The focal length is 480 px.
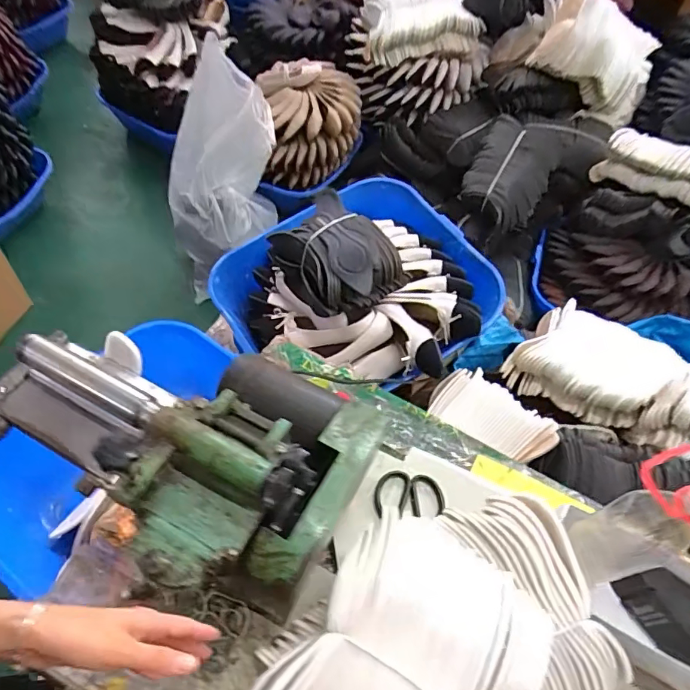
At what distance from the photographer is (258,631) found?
0.551 meters

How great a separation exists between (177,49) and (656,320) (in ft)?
7.013

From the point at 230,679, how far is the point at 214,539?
0.249m

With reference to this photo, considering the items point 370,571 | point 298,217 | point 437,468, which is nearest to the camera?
point 370,571

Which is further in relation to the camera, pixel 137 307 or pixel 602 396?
pixel 137 307

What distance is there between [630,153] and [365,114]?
3.347 feet

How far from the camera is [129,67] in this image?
2.152 metres

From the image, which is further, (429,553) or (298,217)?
(298,217)

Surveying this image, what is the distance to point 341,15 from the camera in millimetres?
2232

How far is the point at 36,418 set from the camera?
18.78 inches

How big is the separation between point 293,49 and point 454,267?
1.671 metres

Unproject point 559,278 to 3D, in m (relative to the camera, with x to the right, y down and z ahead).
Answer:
(0.724, -0.201, 1.807)

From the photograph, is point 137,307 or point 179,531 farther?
point 137,307

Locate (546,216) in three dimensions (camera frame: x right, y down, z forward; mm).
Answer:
(720, -441, 1948)

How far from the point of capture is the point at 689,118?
1.788 metres

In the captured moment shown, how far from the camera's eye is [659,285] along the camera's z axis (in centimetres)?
169.7

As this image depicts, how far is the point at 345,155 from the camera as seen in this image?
202.9cm

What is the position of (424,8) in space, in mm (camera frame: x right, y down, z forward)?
(262, -1176, 1977)

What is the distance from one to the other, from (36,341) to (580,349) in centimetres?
105.5

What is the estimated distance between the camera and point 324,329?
3.415 feet

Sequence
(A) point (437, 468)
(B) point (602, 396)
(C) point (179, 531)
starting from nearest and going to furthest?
(C) point (179, 531), (A) point (437, 468), (B) point (602, 396)

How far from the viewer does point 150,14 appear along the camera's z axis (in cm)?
210.5

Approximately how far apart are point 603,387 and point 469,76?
1.450m
